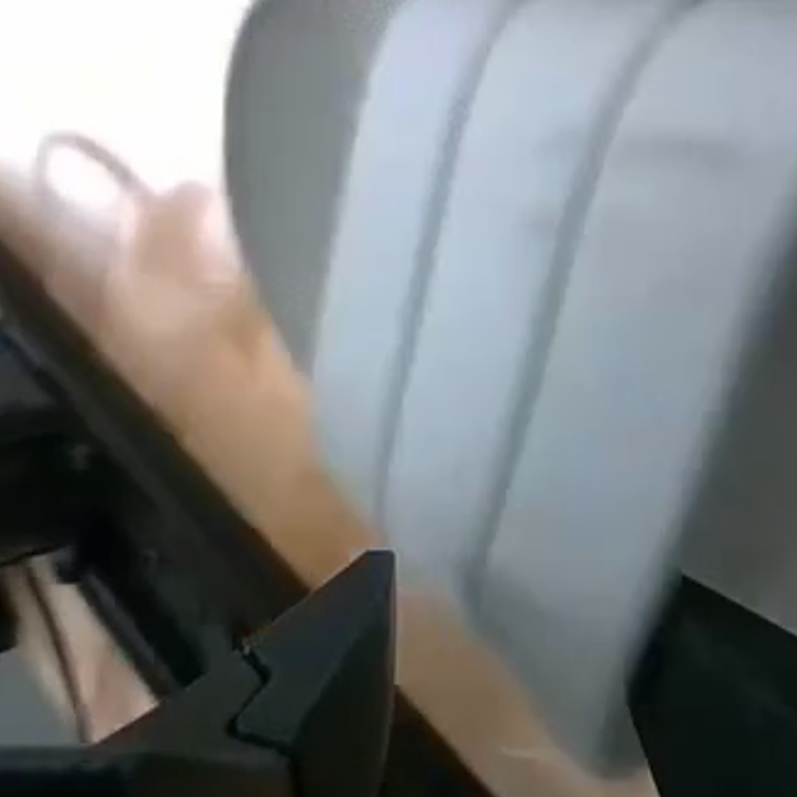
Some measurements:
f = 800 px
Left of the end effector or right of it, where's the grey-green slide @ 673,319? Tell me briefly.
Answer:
right
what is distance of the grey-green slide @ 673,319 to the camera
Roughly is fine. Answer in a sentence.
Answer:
The depth is 8 centimeters.
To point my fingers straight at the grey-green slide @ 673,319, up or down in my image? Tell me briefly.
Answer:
Up, in the camera frame.
